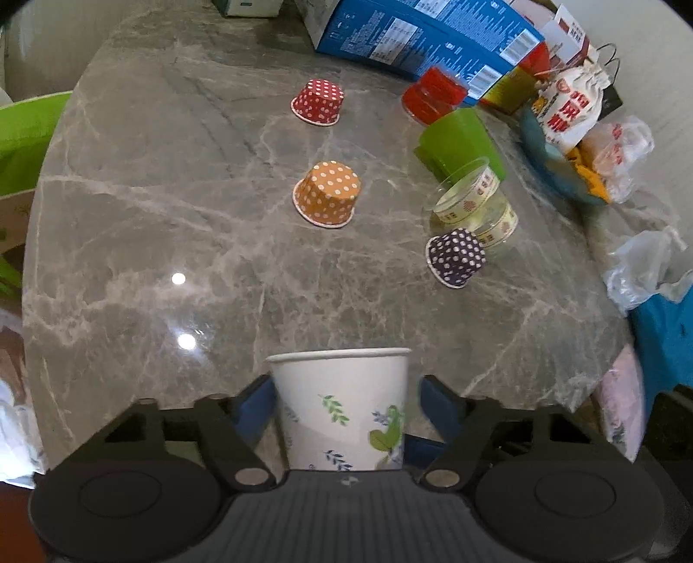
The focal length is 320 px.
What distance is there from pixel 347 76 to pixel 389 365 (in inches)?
14.64

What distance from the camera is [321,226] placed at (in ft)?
0.75

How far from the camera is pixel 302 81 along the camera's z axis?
0.29m

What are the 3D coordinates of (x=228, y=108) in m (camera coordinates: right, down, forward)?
(-0.105, -0.176, 0.235)

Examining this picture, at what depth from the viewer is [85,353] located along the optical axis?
13.4cm

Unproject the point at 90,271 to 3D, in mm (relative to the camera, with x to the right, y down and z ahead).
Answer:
(-154, -21, 149)

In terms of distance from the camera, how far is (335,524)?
0.154ft

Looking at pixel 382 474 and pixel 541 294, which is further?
pixel 541 294

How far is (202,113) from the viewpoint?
0.22 metres

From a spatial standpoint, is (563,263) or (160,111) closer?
(160,111)

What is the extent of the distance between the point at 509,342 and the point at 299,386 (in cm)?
22.8

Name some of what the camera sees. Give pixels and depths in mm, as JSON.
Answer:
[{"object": "blue box", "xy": [425, 34], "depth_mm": 315}, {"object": "grey marble table", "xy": [173, 242], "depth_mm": 178}, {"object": "green cup", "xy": [461, 144], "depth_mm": 271}, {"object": "red cup", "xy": [433, 95], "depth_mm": 314}]

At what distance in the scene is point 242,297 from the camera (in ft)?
0.61

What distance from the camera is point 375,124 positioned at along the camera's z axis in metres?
0.31

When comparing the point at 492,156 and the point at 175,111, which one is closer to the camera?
the point at 175,111

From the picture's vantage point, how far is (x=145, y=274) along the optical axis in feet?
0.54

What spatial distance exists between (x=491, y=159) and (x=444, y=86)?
0.12 metres

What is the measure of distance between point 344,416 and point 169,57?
38.2 cm
